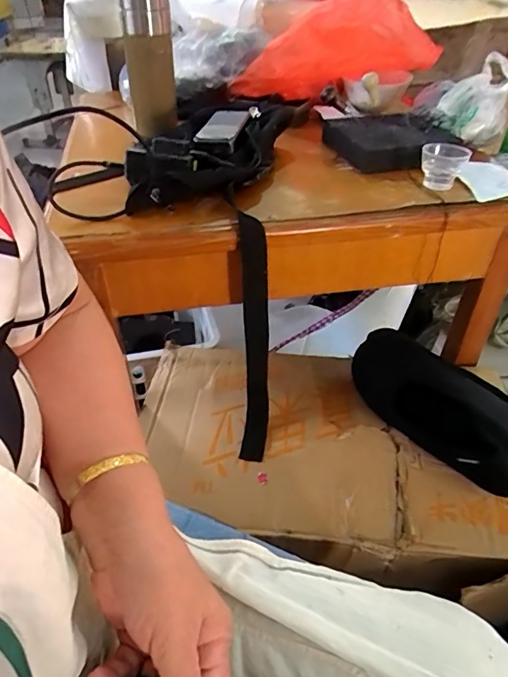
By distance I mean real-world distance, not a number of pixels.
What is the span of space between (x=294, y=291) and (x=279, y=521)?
28.9 cm

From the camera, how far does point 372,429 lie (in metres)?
0.628

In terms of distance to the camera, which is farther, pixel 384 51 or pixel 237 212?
pixel 384 51

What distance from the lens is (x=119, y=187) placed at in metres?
0.608

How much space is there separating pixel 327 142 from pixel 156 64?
0.273 meters

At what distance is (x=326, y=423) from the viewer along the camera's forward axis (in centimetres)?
64.2

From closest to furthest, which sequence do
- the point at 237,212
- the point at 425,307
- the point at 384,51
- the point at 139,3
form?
1. the point at 237,212
2. the point at 139,3
3. the point at 384,51
4. the point at 425,307

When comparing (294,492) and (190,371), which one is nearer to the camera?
(294,492)

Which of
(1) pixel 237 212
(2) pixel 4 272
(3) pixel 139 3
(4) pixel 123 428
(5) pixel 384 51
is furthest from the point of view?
(5) pixel 384 51

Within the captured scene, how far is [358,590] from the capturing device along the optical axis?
360mm

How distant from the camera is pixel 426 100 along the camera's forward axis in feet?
2.324

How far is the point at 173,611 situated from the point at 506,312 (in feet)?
3.718

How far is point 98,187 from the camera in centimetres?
61.1

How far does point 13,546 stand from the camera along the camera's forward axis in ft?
0.678

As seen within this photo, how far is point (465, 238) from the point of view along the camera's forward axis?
0.572 m

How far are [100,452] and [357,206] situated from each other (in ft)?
1.305

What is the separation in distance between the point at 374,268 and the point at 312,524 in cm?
32.3

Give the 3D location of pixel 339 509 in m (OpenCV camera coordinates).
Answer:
(0.104, 0.208, 0.566)

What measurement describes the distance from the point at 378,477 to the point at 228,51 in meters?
0.716

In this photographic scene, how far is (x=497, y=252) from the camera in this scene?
608 mm

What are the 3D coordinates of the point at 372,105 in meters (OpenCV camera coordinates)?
(0.182, -0.356, 0.714)

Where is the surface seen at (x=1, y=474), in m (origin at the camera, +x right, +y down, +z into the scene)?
(-0.111, 0.060, 0.206)

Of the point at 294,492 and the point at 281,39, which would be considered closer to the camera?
the point at 294,492
